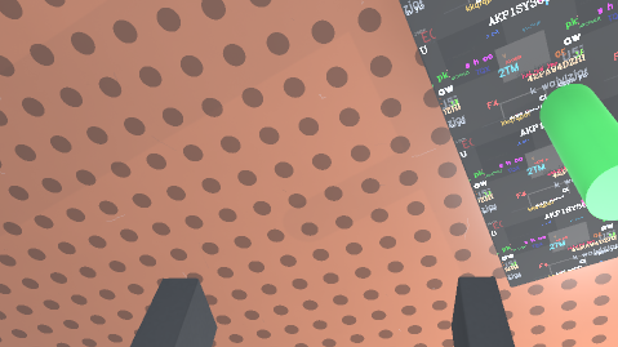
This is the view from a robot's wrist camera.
From the hand's current position, the cylinder at (598,154) is to the right.
The side-to-side move that centers the gripper on pixel (511,119) is 83 mm to the right.
In this image, the depth of the cylinder at (598,154) is roughly 216 mm.
Pixel (514,18) lies to the gripper's right.
Ignoring sideways offset, pixel (511,119) is ahead of the fingertips along the approach axis by 189 mm.
Pixel (581,40) lies to the gripper's right.
